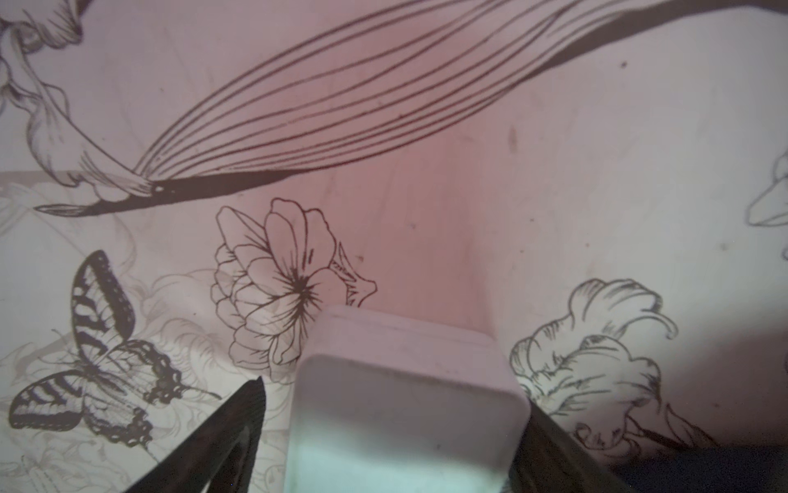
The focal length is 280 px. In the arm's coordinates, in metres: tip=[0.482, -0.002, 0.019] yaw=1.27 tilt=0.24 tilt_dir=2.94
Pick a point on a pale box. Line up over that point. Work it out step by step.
Pale box: pixel (405, 406)
Where the gripper would land: (376, 400)
Gap right in the image ≈ 0.009 m
Gap up in the image ≈ 0.015 m (as if seen from straight overhead; perspective puts the point's pixel below the landing spot)
Image right, in the arm's axes = (cos(yaw), sin(yaw)) = (cos(1.27), sin(1.27)) = (0.296, 0.955)
Image up, in the arm's axes = (-sin(yaw), cos(yaw)) = (-0.955, 0.296)
Move = gap right × image right + gap up × image up = 0.009 × (0.296, 0.955) + 0.015 × (-0.955, 0.296) = (-0.012, 0.013) m
Goal = tip + move = (0.482, -0.002) + (-0.012, 0.013) = (0.470, 0.011) m
Distance to move = √((-0.012)² + 0.013²) = 0.018 m
Lined up before the move (within 0.02 m)? 0.018 < 0.02, so yes
